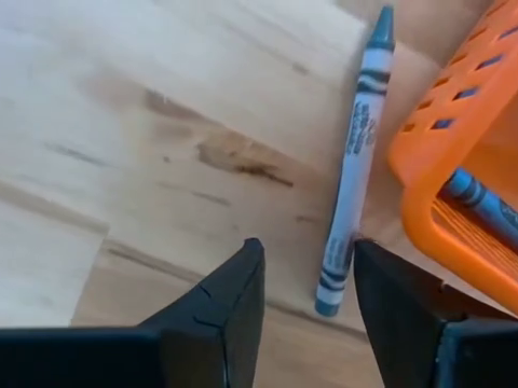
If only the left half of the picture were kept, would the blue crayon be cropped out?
Yes.
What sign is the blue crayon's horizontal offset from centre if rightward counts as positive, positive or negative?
Positive.
